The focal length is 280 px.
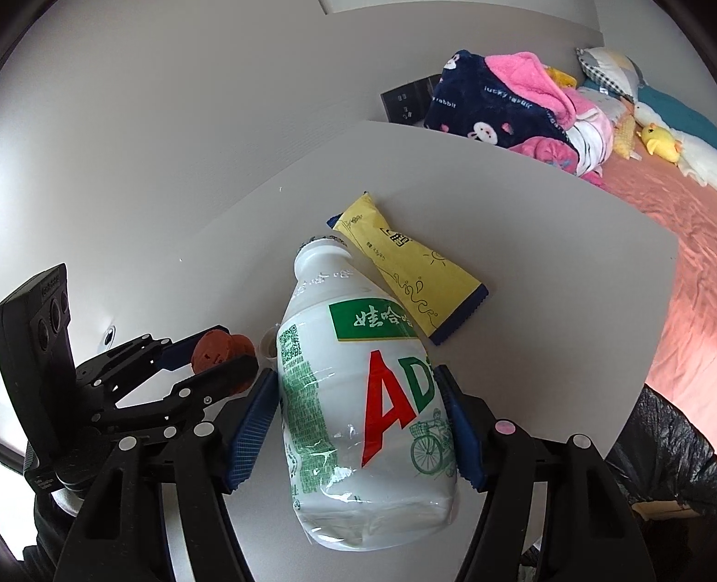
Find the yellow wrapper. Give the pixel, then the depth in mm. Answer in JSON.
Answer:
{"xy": [410, 273], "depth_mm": 182}

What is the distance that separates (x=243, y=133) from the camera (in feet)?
1.11

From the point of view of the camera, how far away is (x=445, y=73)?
1.268 feet

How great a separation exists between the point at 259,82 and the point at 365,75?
18.6 cm

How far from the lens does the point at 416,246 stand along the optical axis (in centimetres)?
19.1

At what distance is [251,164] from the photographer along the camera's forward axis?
0.38 meters

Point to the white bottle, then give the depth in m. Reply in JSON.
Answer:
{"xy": [364, 406], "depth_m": 0.084}

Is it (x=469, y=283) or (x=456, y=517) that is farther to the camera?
(x=469, y=283)

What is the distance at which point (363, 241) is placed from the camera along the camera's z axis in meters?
0.21

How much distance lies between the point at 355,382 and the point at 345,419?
1.3cm

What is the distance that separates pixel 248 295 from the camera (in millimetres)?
253

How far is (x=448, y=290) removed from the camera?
170 millimetres

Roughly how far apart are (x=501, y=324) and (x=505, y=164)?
192 mm

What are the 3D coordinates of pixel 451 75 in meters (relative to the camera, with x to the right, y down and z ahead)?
(0.166, -0.388, 0.377)

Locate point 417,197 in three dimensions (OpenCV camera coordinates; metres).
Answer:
(0.056, -0.090, 0.258)

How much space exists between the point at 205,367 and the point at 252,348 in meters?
0.03

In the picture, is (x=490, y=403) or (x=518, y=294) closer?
(x=490, y=403)

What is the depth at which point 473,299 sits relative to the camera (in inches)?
6.54
